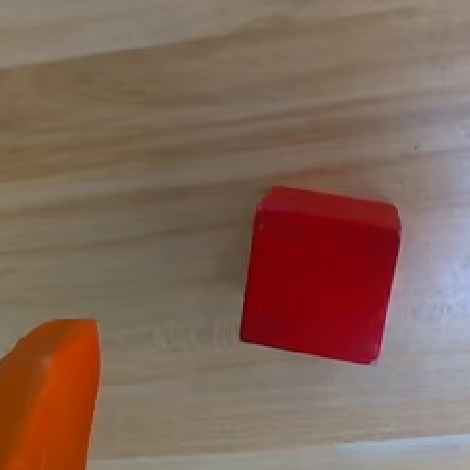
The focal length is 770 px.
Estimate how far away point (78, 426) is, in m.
0.13
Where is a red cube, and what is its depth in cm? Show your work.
Pixel: (323, 257)
Edges: (248, 263), (390, 285)
Span in the image = √((390 - 248)² + (285 - 263)²) = 144 px
Physical span ≈ 3.9 cm
Depth = focal length · physical span / span in the image = 770 · 3.9 / 144 = 20.9 cm
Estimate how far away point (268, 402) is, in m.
0.27
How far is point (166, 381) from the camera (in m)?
0.27
